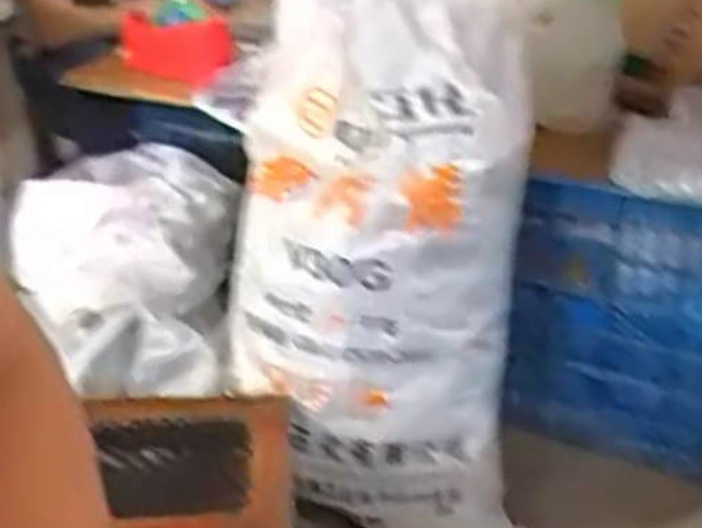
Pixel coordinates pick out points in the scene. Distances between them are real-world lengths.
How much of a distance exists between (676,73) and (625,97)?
0.079 m

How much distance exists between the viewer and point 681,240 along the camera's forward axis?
1.265 metres

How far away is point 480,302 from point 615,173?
283mm

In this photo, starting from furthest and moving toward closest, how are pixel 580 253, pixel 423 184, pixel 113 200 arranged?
pixel 113 200 > pixel 580 253 > pixel 423 184

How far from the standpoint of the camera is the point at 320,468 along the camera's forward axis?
1220 millimetres

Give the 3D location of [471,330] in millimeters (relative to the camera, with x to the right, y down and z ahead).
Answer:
(143, 79, 1178)

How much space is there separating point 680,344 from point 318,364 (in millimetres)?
502

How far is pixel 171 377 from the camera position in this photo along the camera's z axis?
4.518 ft

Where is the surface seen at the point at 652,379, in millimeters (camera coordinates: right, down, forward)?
(415, 160, 1366)

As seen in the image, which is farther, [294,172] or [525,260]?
[525,260]

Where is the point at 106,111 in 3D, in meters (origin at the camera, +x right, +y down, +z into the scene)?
(-0.505, -0.314, 2.049)

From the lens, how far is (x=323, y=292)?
1141mm

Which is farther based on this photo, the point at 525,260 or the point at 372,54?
the point at 525,260

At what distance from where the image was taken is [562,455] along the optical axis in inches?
64.00

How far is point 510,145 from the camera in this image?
4.086ft

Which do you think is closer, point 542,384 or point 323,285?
point 323,285

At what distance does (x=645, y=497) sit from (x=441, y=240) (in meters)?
0.667

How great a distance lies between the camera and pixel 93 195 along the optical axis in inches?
62.51

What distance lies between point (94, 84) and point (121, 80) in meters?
0.072

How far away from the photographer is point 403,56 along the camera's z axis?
1.152 metres

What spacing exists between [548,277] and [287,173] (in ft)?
1.346

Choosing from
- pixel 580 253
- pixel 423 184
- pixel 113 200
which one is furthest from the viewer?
pixel 113 200

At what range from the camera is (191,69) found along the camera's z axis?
1.740 m
